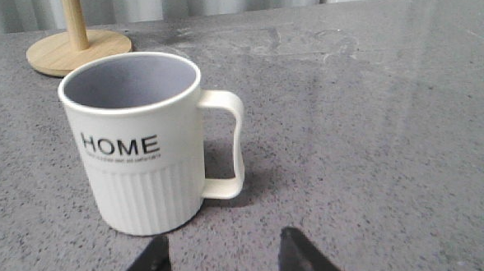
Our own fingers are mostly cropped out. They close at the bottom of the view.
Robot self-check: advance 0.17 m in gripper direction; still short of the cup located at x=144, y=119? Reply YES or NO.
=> NO
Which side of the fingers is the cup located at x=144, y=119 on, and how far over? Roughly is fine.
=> Left 0.04 m
